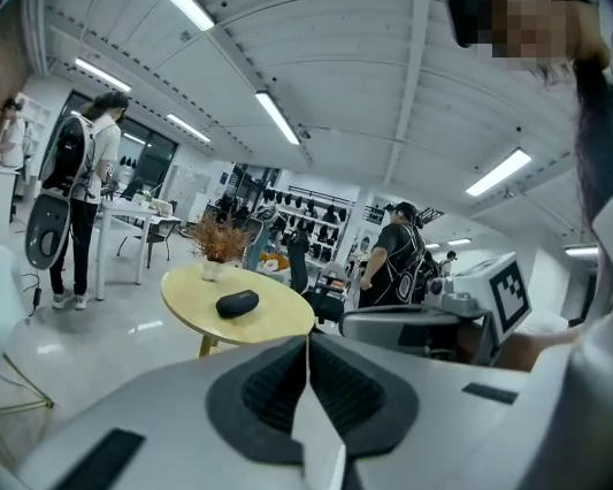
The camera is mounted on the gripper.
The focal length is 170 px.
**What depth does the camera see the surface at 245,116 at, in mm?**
2935 millimeters

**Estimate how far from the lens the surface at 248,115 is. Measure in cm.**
287.0 centimeters

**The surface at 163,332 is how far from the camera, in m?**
1.030 meters

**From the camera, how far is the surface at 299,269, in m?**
1.719 meters

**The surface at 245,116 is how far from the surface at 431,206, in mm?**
4331 millimeters

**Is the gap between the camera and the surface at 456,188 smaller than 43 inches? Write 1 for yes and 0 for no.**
0

